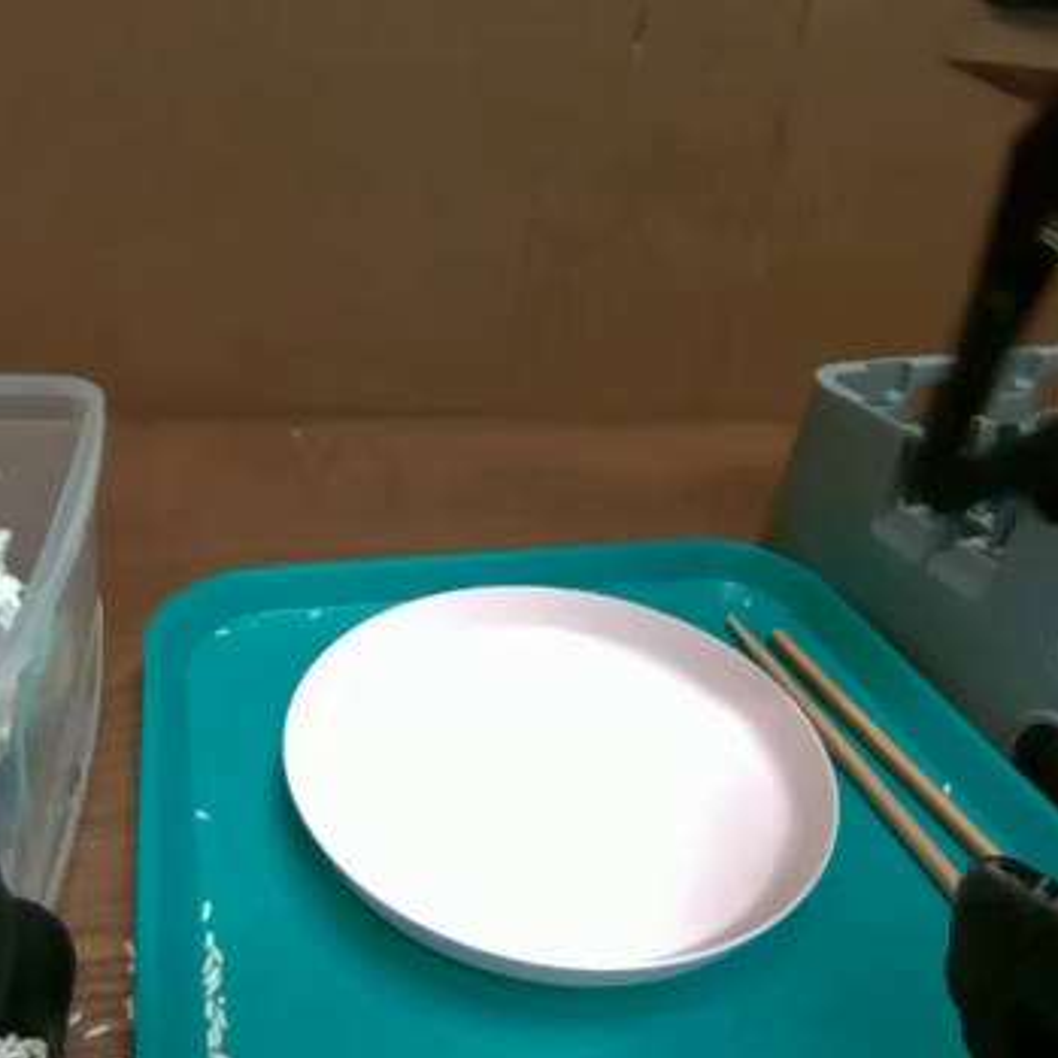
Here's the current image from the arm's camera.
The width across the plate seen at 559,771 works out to 7.2 inches.
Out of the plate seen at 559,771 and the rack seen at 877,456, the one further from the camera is the rack.
